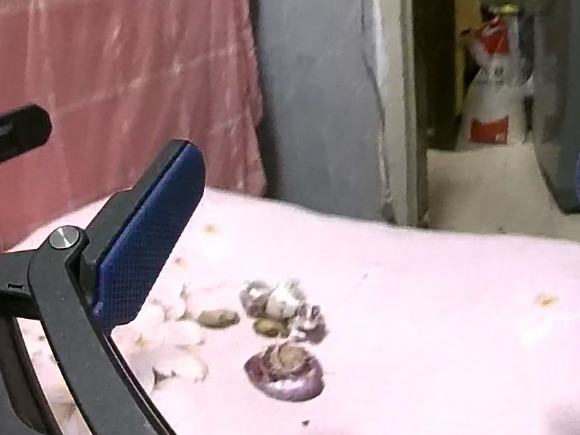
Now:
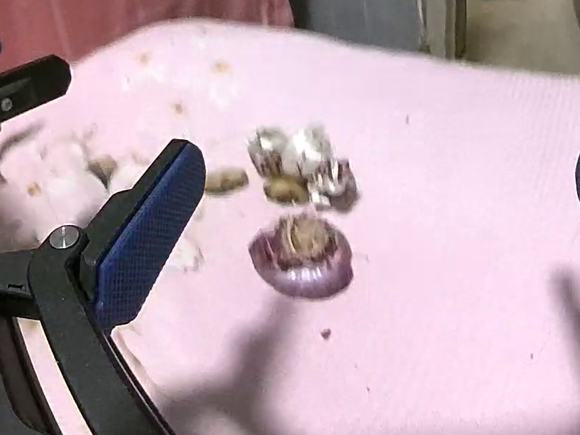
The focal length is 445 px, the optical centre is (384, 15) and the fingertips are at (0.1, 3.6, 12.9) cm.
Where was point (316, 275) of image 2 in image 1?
[297, 385]
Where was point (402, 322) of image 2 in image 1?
[363, 415]
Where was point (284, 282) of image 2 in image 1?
[272, 389]
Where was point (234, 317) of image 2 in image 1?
[233, 411]
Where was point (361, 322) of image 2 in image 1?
[332, 415]
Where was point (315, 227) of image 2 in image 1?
[295, 351]
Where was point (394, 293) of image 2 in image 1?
[361, 395]
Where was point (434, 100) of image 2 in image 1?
[391, 259]
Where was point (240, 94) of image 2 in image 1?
[228, 252]
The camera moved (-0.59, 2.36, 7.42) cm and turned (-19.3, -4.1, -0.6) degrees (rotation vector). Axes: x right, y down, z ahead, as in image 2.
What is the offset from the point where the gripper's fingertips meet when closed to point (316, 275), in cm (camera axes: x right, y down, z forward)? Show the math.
In image 1: (297, 385)
Lens distortion: too large to triangulate
Estimated depth ~ 15.3 cm
Right of the camera ~ -2.7 cm
Down from the camera ~ 10.3 cm
From the fingertips = (right, down, depth) - fingertips = (-2.7, 10.3, 15.3) - (0.1, 3.6, 12.9) = (-2.8, 6.7, 2.4) cm
If I closed now, would that point be between the fingertips? no
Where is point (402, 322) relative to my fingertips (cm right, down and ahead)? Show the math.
In image 1: (363, 415)
Lens distortion: too large to triangulate
Estimated depth ~ 13.6 cm
Right of the camera ~ 0.7 cm
Down from the camera ~ 11.4 cm
From the fingertips = (right, down, depth) - fingertips = (0.7, 11.4, 13.6) - (0.1, 3.6, 12.9) = (0.6, 7.8, 0.7) cm
If I closed now, would that point be between the fingertips? no
